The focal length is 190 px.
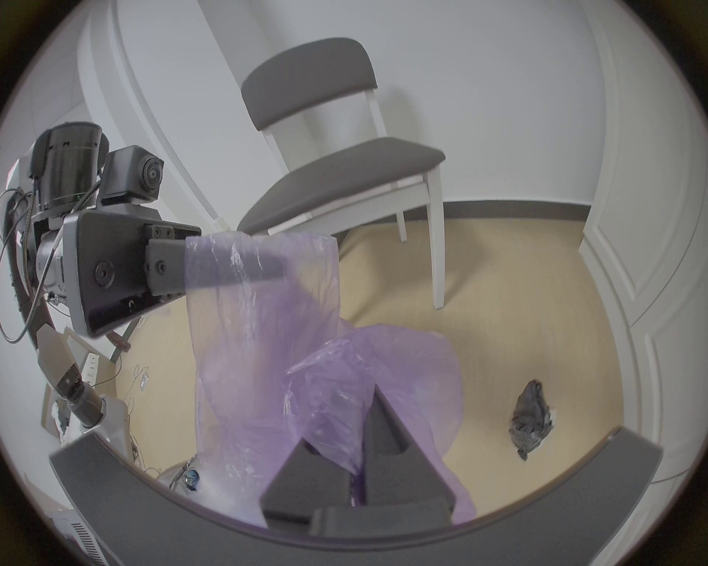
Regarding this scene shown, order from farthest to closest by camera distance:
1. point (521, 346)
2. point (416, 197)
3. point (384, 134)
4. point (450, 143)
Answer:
1. point (450, 143)
2. point (384, 134)
3. point (521, 346)
4. point (416, 197)

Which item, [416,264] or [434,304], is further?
[416,264]

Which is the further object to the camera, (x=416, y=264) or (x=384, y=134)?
(x=416, y=264)

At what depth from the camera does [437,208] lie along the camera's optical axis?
326 millimetres

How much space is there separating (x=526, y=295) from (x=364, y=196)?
0.565m

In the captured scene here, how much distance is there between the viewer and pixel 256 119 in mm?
427

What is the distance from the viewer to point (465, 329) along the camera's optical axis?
0.479m

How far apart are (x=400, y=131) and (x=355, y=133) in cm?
18.4

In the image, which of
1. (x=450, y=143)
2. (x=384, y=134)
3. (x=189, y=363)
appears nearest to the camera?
(x=384, y=134)

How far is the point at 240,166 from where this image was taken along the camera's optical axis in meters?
0.626

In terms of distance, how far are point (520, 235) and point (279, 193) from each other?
0.861 meters

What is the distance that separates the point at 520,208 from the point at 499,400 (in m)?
0.767

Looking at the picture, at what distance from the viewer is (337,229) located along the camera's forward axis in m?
0.340

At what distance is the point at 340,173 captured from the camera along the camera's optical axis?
30.2 centimetres

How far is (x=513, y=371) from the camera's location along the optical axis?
357 millimetres

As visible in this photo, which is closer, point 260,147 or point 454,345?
point 454,345

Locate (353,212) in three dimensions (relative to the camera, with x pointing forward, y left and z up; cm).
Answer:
(32.1, 0.0, 12.4)

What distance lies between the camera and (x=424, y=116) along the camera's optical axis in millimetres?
527

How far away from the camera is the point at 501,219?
2.287 feet

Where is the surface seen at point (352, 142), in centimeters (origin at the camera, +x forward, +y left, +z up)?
(69.1, 0.2, 59.3)

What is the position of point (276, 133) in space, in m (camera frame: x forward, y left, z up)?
(0.497, 0.251, 0.488)

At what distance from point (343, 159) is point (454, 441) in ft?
2.217

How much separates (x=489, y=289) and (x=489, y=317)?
105 mm
